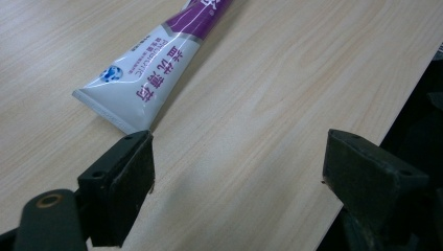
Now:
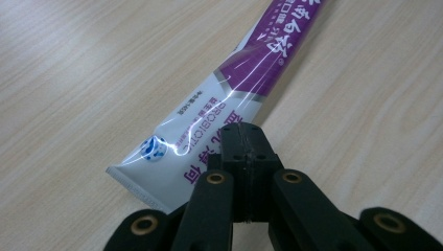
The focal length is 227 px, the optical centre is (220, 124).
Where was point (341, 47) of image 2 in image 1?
[262, 10]
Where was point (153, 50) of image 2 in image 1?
[111, 12]
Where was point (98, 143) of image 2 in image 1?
[61, 78]
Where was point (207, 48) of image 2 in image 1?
[156, 10]
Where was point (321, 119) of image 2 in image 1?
[240, 59]
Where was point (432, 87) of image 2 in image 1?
[325, 38]
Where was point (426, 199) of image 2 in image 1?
[309, 109]
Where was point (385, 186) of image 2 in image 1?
[281, 102]
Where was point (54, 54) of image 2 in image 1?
[23, 13]
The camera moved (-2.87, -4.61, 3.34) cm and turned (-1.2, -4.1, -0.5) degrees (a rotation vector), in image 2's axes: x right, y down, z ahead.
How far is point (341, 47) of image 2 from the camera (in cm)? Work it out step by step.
Same point in image 1: (262, 10)
Lens distortion: small
Corrected for the turn = (262, 10) rotated by (1.2, 4.1, 0.5) degrees = (281, 3)
Parallax in x = 281 - 341 = -60 px
Pixels from centre = 281 - 220 = 61 px
Depth = (focal length · move right - pixels from centre · move ahead) / parallax = (227 · (-2.87) - 61 · 3.34) / (-60) = (-651.49 - 203.74) / (-60) = -855.23 / (-60) = 14.3 cm
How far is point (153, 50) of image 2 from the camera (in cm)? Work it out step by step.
Same point in image 1: (111, 12)
Lens distortion: small
Corrected for the turn = (111, 12) rotated by (1.2, 4.1, 0.5) degrees = (130, 9)
Parallax in y = 9 - 50 = -41 px
Pixels from centre = 9 - 124 = -115 px
Depth = (focal length · move down - pixels from centre · move ahead) / parallax = (227 · (-4.61) - (-115) · 3.34) / (-41) = (-1046.47 - (-384.1)) / (-41) = -662.37 / (-41) = 16.2 cm
